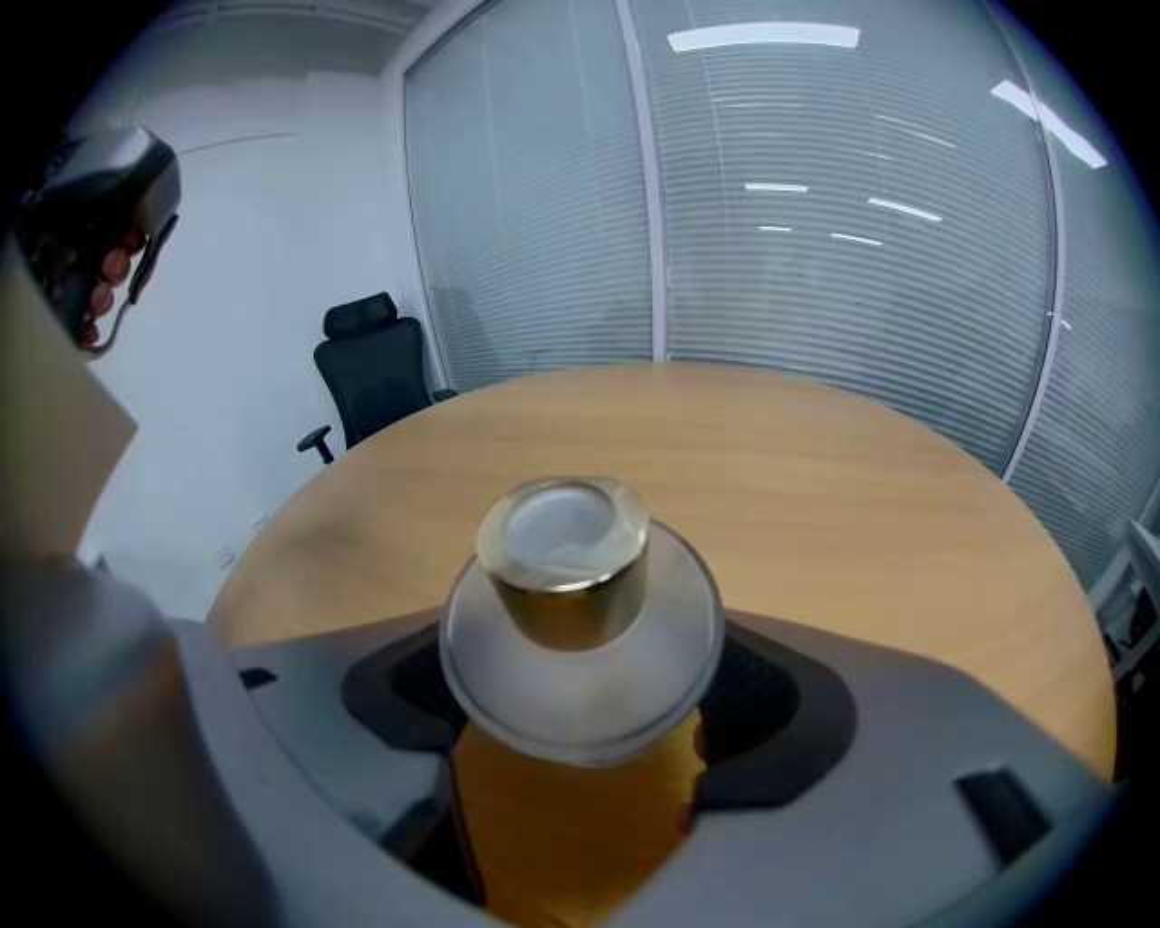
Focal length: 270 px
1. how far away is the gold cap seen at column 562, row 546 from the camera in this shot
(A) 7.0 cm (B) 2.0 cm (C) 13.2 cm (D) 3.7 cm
(A)
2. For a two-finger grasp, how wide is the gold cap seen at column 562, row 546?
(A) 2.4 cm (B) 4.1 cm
(B)
